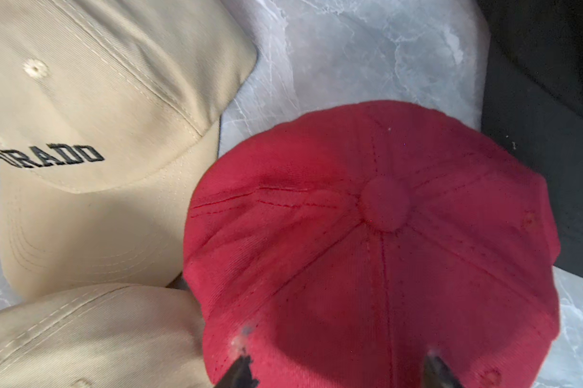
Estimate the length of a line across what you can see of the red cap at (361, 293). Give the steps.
Real span ≈ 14.5 cm
Opposite edges: (194, 293), (556, 293)
Span in pixels = 556 − 194 = 362 px
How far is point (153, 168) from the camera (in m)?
0.22
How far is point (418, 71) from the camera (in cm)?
21.9
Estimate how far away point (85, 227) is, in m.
0.23
